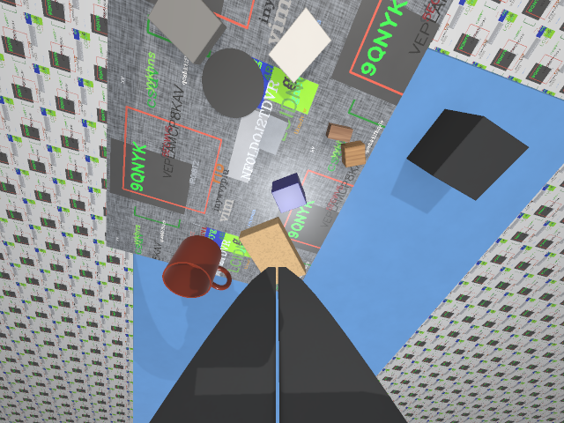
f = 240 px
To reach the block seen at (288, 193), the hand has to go right.
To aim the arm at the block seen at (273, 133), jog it 0 centimeters to the left and 2 centimeters up.
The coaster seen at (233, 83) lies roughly 34 centimeters from the fingertips.
